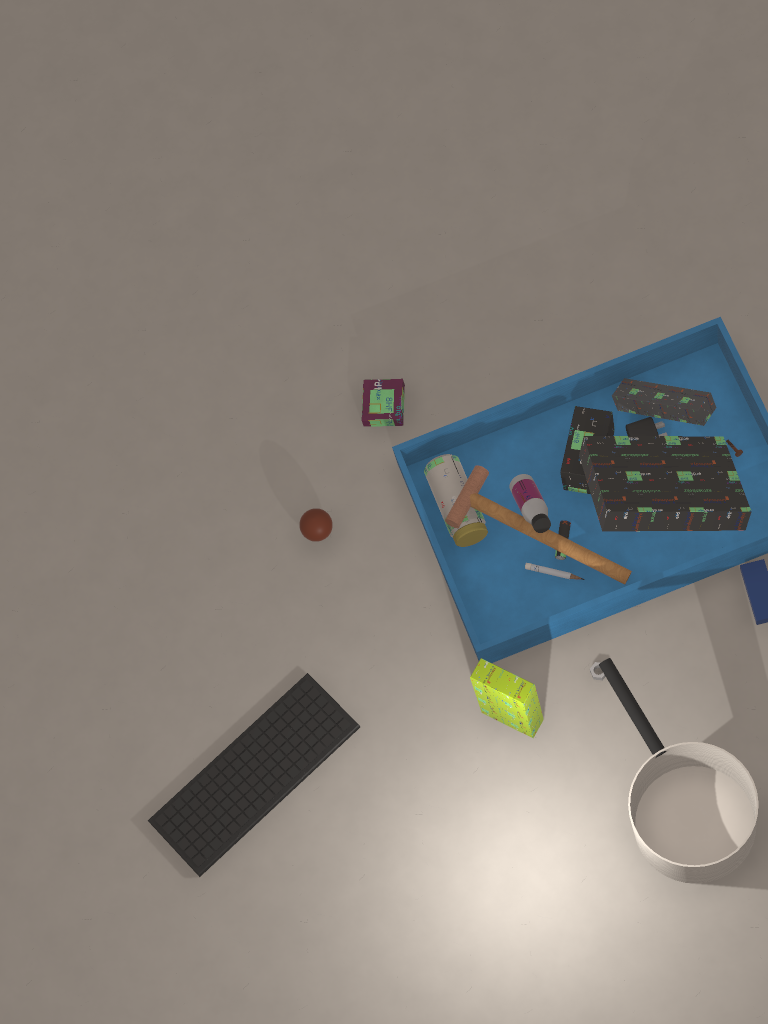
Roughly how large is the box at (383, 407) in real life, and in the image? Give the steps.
Real size: about 8.4 cm
Opposite edges: (383, 379), (383, 425)
Size in the image = 425 - 379 = 46 px
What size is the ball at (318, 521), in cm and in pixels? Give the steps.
Real size: about 5.6 cm
Opposite edges: (304, 536), (327, 513)
Size in the image = sqrt((327 - 304)^2 + (536 - 513)^2) = 33 px
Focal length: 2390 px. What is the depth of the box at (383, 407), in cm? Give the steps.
Depth = focal length * real size / size in the image = 2390 * 8.4 / 46 = 436.4 cm
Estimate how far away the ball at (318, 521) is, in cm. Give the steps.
Depth = focal length * real size / size in the image = 2390 * 5.6 / 33 = 405.6 cm
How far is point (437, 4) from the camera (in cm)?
447.2
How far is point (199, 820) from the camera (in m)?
3.900
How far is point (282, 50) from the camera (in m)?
4.481
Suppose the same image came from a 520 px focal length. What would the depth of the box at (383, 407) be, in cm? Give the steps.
Depth = focal length * real size / size in the image = 520 * 8.4 / 46 = 95.0 cm
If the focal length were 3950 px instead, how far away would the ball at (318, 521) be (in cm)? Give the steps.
Depth = focal length * real size / size in the image = 3950 * 5.6 / 33 = 670.3 cm
